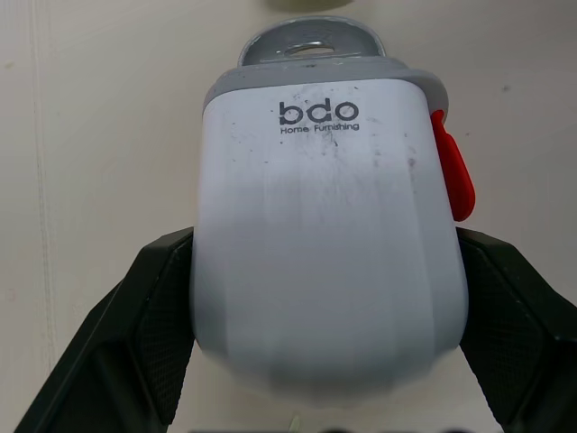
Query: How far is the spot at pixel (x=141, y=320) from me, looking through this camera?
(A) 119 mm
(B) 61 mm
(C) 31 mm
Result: (B)
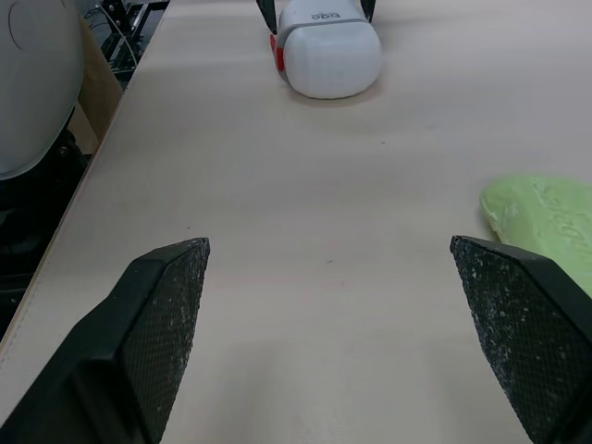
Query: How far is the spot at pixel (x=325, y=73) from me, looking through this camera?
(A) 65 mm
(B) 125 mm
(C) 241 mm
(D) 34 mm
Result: (C)
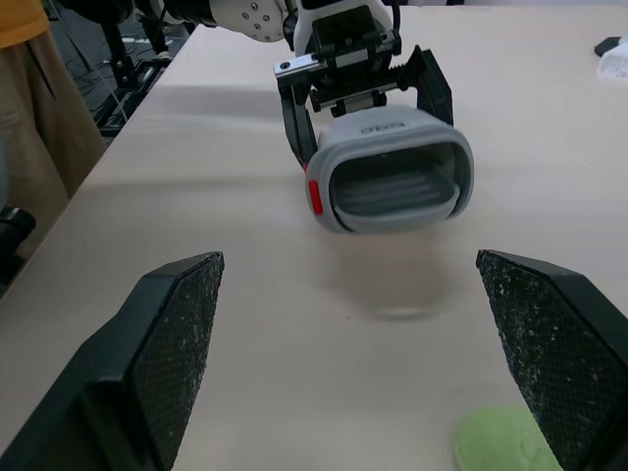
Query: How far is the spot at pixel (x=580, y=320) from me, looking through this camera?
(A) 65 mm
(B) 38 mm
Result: (A)
